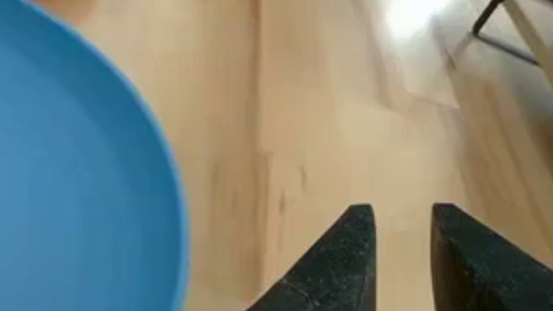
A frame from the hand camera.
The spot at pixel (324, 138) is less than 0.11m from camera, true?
no
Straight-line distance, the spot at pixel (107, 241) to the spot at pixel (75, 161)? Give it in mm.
30mm
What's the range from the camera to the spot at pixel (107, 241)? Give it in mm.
183mm
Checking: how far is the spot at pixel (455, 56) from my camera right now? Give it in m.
0.411m
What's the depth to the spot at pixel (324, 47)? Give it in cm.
34.0cm
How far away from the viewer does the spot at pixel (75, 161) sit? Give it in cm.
19.8cm
